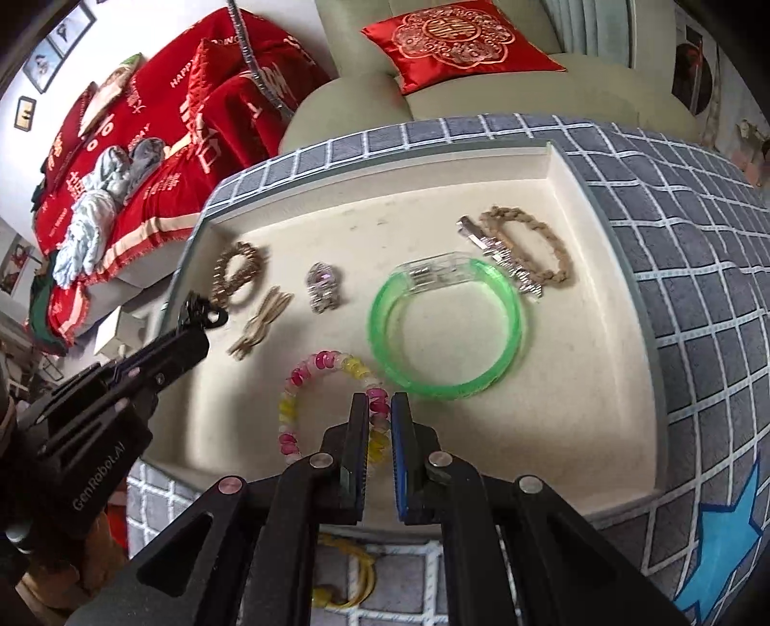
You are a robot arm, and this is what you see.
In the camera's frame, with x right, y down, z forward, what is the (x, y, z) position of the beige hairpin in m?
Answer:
-0.076, -0.005, 0.186
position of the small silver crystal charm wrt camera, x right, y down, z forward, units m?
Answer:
-0.032, -0.025, 0.175
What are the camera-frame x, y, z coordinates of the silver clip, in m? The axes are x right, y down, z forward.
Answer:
0.068, -0.042, 0.150
